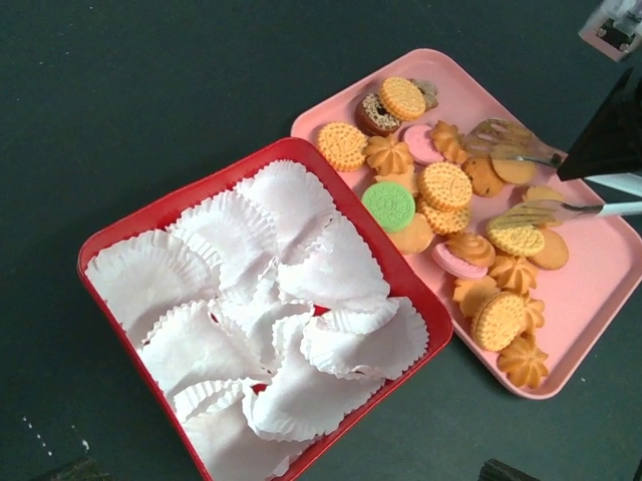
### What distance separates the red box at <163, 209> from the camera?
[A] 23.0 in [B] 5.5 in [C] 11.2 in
[C]

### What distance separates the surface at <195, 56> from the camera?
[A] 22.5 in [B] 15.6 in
[B]

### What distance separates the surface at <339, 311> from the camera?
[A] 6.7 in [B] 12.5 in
[B]

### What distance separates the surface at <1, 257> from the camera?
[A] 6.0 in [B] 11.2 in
[B]

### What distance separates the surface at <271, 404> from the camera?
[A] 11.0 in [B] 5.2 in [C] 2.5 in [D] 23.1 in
[A]

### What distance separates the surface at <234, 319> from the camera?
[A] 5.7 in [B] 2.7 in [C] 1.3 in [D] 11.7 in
[D]

